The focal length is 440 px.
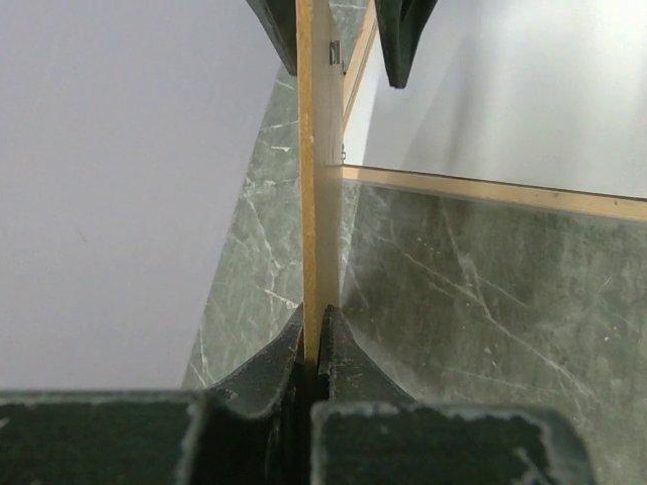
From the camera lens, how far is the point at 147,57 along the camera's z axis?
630 mm

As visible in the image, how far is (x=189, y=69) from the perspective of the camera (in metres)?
0.67

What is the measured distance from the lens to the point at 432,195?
494 millimetres

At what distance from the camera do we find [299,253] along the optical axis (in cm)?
62.9

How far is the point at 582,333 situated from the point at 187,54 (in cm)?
63.8

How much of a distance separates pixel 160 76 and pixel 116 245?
10.03 inches

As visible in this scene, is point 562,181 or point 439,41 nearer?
point 562,181

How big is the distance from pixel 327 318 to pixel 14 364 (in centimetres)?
64.9

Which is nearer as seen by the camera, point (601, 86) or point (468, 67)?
point (601, 86)

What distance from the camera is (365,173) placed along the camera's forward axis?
558mm

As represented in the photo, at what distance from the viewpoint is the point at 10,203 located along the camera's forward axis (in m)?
0.56

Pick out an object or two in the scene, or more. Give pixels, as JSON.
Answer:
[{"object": "panel", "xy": [318, 152]}]

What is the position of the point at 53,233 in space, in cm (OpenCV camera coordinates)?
(-36.0, -1.1, 59.5)

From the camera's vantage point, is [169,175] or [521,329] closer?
[521,329]

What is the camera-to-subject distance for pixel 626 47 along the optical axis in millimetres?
385

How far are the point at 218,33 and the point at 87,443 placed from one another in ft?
2.49

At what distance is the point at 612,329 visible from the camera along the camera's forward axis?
346 millimetres

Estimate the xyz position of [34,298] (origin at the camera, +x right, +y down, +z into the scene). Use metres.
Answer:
(-0.385, 0.075, 0.596)
